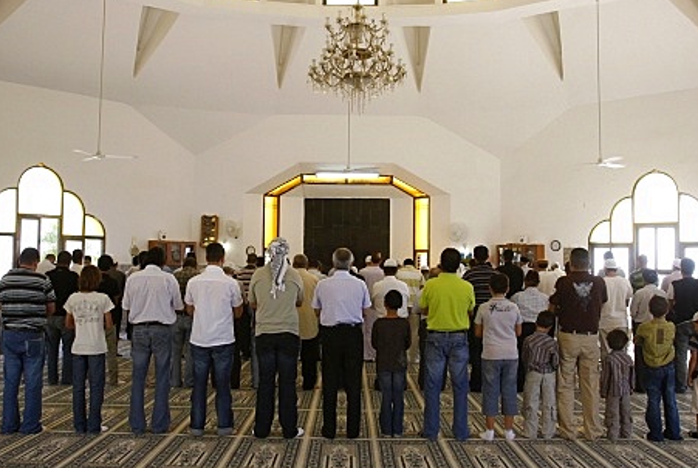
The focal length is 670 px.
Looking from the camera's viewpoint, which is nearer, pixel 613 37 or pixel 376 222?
pixel 613 37

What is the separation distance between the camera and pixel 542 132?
46.4ft

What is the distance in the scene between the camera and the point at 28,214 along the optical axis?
12.3 meters

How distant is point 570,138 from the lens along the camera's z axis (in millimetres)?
13741

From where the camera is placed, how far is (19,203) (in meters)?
12.2

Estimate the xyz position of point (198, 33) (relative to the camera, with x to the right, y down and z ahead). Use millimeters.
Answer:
(-2739, -3651, 12219)

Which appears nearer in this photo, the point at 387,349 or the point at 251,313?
the point at 387,349

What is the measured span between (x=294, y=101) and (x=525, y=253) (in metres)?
5.70

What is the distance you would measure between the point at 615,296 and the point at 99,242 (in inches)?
396

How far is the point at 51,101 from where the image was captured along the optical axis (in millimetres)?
12724

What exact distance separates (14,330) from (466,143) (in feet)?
36.9

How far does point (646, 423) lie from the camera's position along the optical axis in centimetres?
579

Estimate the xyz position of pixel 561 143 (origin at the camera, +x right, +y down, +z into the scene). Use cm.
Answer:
(432, -185, 1387)

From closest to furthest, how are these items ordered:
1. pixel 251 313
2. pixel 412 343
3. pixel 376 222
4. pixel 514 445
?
pixel 514 445 → pixel 251 313 → pixel 412 343 → pixel 376 222

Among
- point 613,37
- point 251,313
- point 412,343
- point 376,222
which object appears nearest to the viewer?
point 251,313

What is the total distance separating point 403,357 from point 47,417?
10.2 ft

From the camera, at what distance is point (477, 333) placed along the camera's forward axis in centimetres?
533

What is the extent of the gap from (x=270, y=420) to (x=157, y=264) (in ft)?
5.08

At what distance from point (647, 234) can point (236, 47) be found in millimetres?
8510

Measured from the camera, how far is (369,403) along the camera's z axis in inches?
259

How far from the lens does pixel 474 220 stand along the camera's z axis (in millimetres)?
14549

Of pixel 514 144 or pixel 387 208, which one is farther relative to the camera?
pixel 387 208

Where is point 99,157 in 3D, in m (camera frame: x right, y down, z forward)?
(-3.87, -1.19, 10.38)
